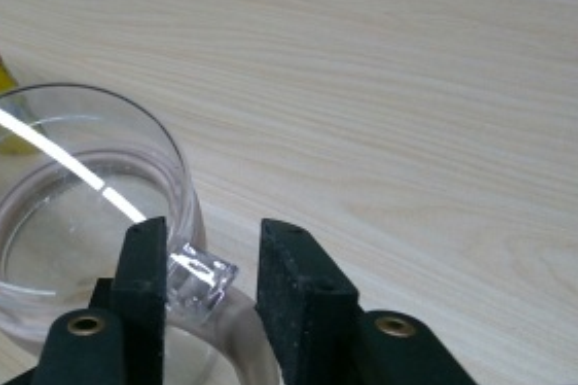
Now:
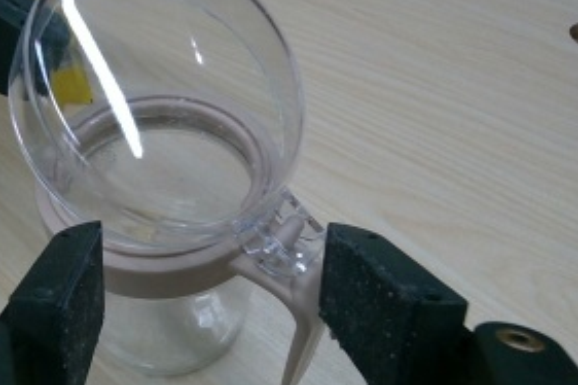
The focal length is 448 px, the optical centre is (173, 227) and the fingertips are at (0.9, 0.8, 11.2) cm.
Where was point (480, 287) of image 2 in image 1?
[453, 265]
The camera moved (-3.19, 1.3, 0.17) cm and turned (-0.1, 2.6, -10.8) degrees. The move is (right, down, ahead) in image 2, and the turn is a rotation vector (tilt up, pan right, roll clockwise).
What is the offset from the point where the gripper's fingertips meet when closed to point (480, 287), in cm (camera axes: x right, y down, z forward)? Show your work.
Same point in image 1: (453, 265)
Lens distortion: small
With the camera's turn undone = (453, 265) rotated by (0.1, -2.6, 10.8) degrees = (414, 312)
Shift in x = 414 - 480 = -66 px
Pixels from centre = 414 - 173 = 241 px
Depth = (focal length * move right - pixels from centre * move ahead) / shift = (448 * (-3.19) - 241 * 0.17) / (-66) = (-1429.12 - 40.97) / (-66) = -1470.09 / (-66) = 22.3 cm
Right of the camera: about 15.5 cm
Down from the camera: about 3.0 cm
Offset = (right, down, depth) - fingertips = (15.5, 3.0, 22.3) - (0.9, 0.8, 11.2) = (14.6, 2.2, 11.1) cm
Between the fingers? no
